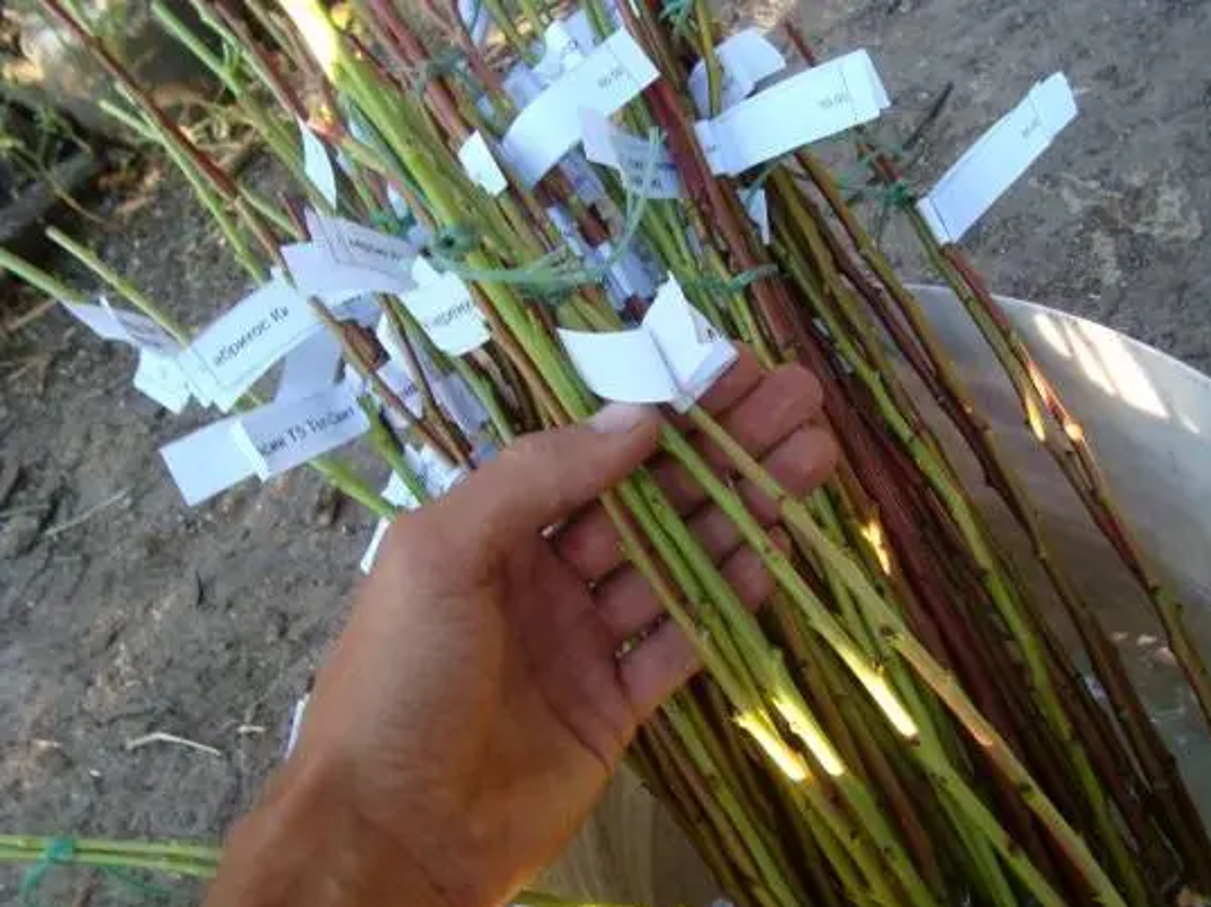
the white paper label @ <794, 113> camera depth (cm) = 68.4
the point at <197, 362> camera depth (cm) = 67.2
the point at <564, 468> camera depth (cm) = 65.7
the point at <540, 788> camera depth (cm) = 73.0
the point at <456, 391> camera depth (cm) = 70.9
